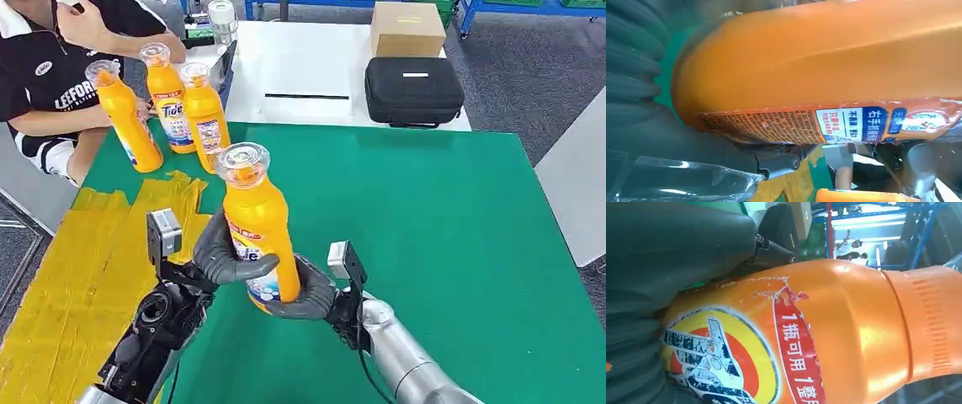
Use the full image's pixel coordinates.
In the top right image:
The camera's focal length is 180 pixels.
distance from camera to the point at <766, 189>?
35.8 centimetres

